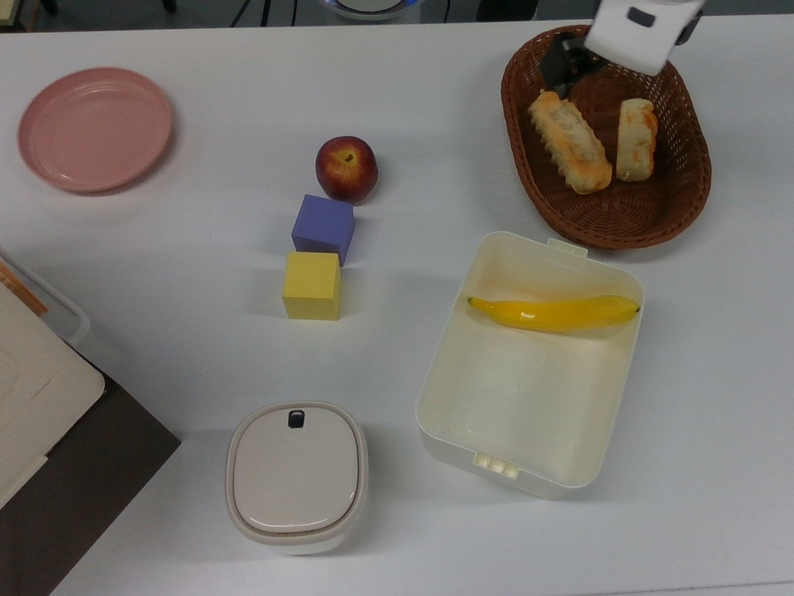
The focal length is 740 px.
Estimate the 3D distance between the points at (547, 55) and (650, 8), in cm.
14.5
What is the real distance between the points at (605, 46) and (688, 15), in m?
0.065
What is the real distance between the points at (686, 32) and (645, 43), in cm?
17.2
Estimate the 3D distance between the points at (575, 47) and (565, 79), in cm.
5.4
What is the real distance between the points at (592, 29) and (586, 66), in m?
0.134
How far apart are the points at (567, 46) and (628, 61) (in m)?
0.107
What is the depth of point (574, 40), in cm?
67.1
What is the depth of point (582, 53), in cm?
71.0
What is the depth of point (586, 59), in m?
0.711
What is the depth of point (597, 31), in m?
0.572
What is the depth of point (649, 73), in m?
0.582
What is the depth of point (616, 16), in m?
0.568
